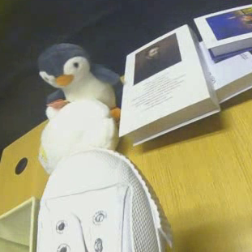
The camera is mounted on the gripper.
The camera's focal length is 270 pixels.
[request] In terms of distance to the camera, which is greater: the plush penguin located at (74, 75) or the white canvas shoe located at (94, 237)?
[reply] The plush penguin
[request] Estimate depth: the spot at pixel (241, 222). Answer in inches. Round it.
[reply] Roughly 12 in
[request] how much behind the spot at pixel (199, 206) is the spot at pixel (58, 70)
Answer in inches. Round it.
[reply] Roughly 5 in
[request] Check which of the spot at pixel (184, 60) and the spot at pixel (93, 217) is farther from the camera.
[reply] The spot at pixel (184, 60)
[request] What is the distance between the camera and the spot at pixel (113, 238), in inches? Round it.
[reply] Roughly 5 in
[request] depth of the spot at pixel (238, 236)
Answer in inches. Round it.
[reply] Roughly 11 in
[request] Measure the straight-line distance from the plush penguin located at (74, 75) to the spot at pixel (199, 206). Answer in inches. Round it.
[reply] Roughly 14 in
